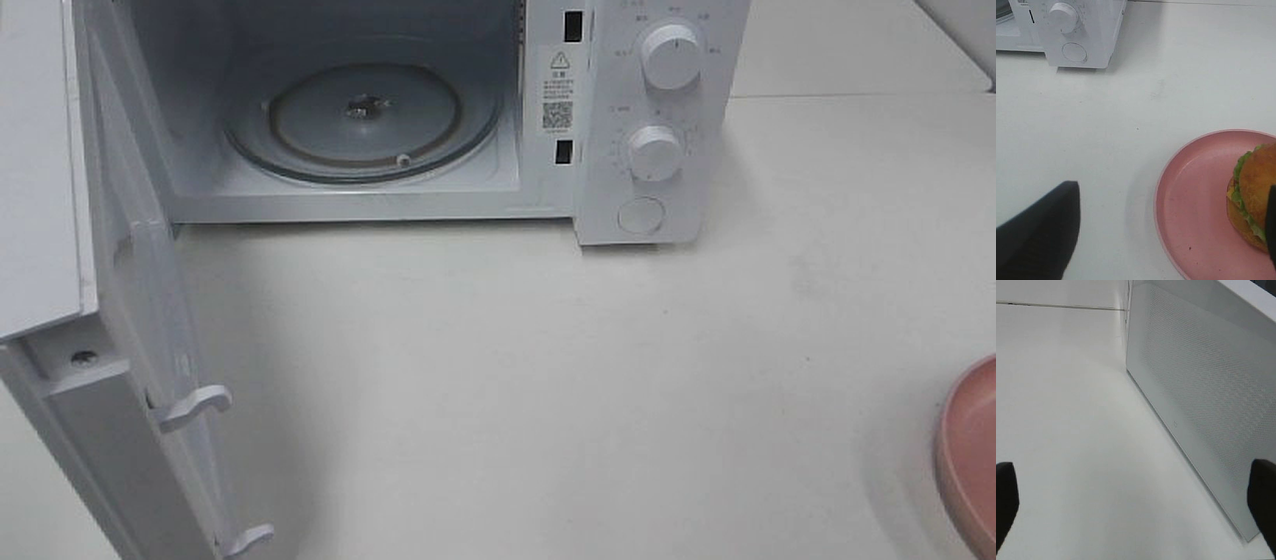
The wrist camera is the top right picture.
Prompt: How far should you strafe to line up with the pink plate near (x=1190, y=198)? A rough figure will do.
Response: 2 centimeters right

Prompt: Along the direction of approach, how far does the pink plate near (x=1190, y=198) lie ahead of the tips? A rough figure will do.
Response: 23 centimeters

